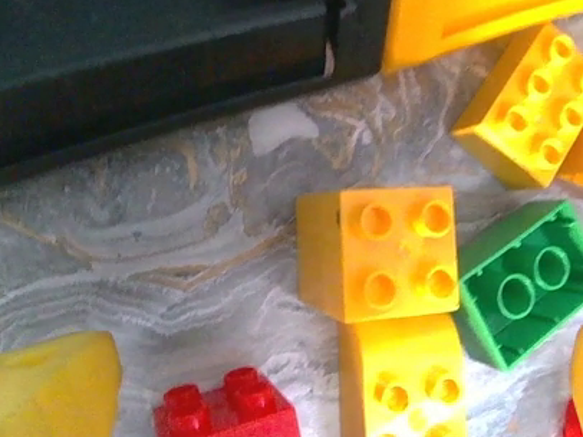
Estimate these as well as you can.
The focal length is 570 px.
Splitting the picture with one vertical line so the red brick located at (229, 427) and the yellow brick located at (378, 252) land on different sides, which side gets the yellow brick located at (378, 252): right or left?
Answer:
Right.
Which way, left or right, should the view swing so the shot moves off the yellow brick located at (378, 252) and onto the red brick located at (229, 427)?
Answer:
Left.
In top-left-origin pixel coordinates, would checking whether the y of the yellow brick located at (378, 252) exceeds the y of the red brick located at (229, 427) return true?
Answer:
No.
